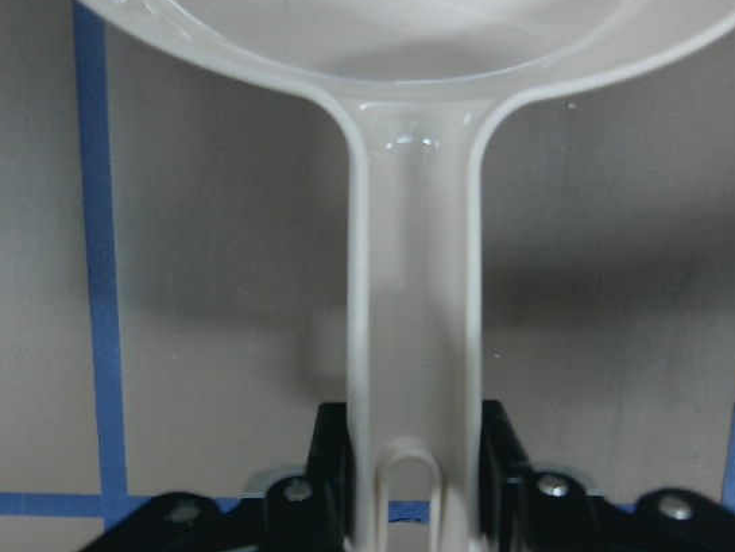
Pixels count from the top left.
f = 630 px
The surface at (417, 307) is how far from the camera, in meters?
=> Looks like 0.156 metres.
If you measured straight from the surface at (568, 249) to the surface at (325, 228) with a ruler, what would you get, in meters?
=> It's about 0.085 metres.
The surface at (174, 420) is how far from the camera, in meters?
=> I'd say 0.231 metres.
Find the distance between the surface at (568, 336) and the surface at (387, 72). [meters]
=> Just about 0.112 metres.
